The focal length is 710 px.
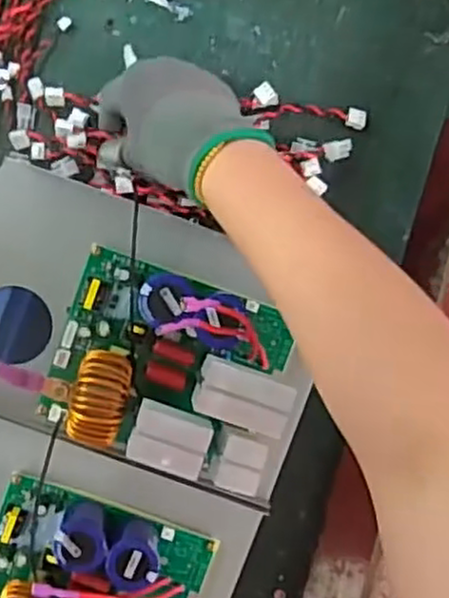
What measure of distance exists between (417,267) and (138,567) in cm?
31.2

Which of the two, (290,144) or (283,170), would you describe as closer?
(283,170)

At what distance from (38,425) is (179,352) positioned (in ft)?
0.361

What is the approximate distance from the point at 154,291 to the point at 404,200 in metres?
0.246

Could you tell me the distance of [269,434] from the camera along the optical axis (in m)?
0.420

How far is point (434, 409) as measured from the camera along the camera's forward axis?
33.4 centimetres

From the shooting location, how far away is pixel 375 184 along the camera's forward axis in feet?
1.922

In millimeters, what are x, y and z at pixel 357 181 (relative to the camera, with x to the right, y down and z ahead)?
(106, -95, 589)

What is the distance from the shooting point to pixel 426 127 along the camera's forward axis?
0.574 meters

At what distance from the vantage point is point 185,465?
423 mm

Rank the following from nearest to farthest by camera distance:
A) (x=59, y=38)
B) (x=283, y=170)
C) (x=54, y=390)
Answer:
(x=283, y=170) < (x=54, y=390) < (x=59, y=38)

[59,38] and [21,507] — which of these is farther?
[59,38]

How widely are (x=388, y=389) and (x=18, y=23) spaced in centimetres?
39.5

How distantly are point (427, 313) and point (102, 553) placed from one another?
249mm

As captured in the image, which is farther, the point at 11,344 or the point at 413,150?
the point at 413,150

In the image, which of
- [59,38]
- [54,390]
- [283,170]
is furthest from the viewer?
[59,38]

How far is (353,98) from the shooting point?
577 mm

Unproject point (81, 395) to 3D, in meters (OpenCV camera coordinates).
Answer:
(-0.088, 0.059, 0.429)

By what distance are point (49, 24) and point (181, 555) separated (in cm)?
40.9

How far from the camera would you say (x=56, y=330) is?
48.0cm

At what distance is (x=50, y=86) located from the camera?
21.37 inches

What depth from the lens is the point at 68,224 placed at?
47.7cm

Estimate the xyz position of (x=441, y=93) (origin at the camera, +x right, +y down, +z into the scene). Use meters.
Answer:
(0.167, -0.158, 0.571)
